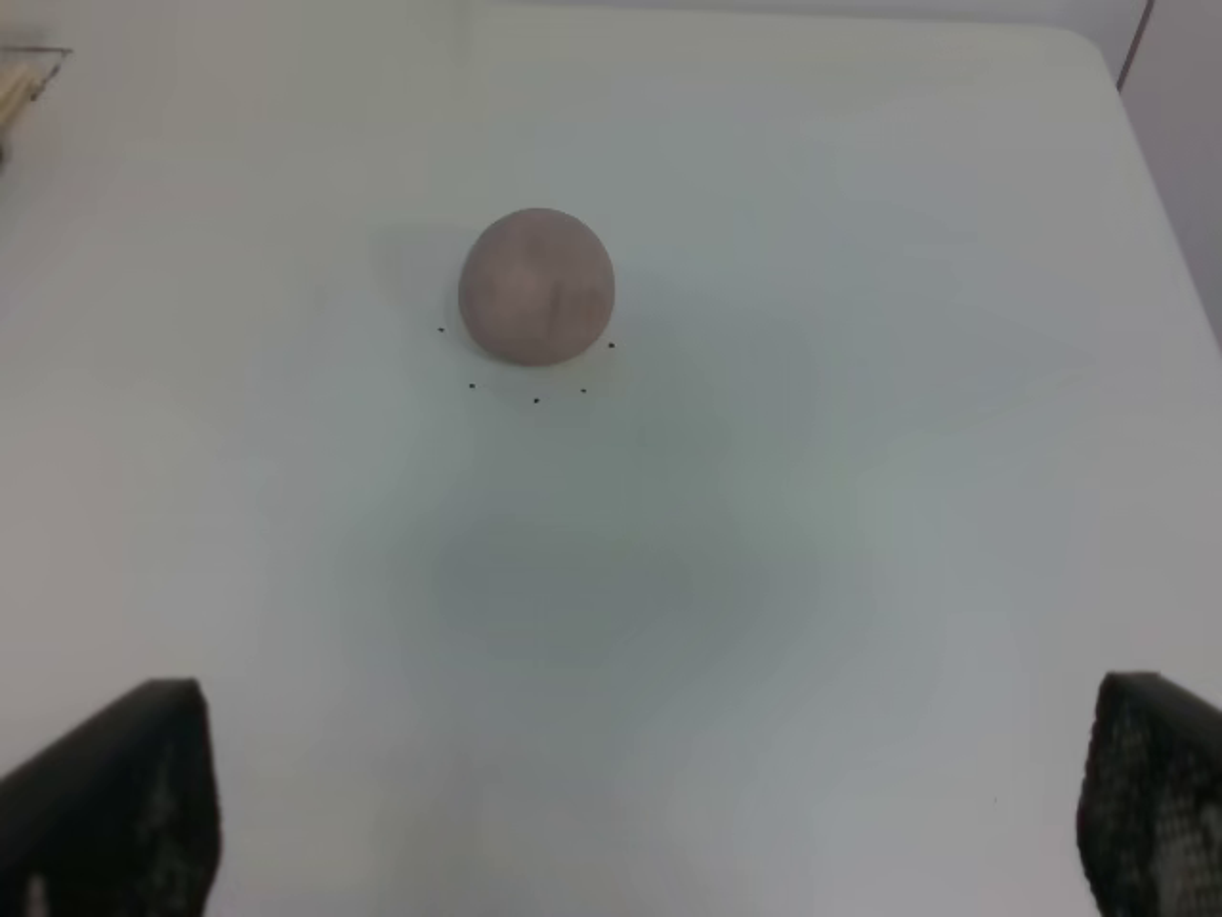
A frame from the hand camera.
**Question:** Find the true width of the peach.
**Answer:** 0.07 m

